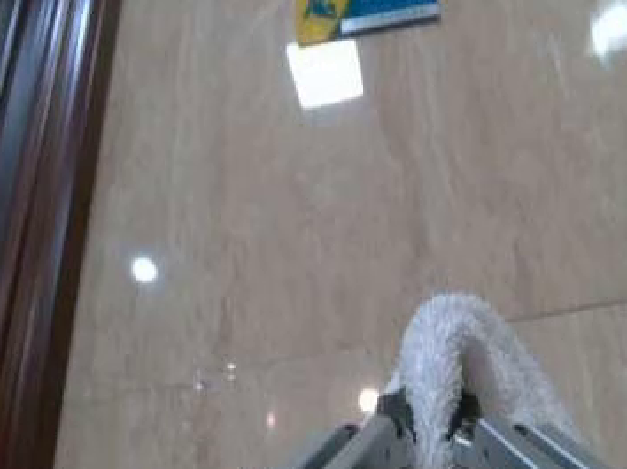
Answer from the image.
Prompt: Compute the depth of the spot at (259,376) in camera coordinates. Reply in plain English.
Response: The estimated depth of the spot at (259,376) from the camera is 0.372 m.

Prompt: How far is the spot at (294,351) from me, looking through this camera? Reply in plain English.
Response: The image puts the spot at (294,351) at a depth of 0.375 m.

Prompt: From the viewpoint of this shot, is the spot at (142,331) under 0.2 m away?
Response: No

Prompt: Work out how far the spot at (254,314) is from the camera's viewpoint. Reply in plain English.
Response: The camera sees the spot at (254,314) at a depth of 0.391 m.

Prompt: please estimate depth for the spot at (597,151)
Reply in plain English.
Response: Looking through the camera, the spot at (597,151) is about 0.386 m away.

Prompt: From this vantage point, how far off is the spot at (100,140)? Reply in plain English.
Response: The spot at (100,140) is at a depth of 0.480 m.

Prompt: Along the viewing direction, how far away is the spot at (36,360)? Reply in plain English.
Response: By my estimate, the spot at (36,360) is 0.390 m from the camera.

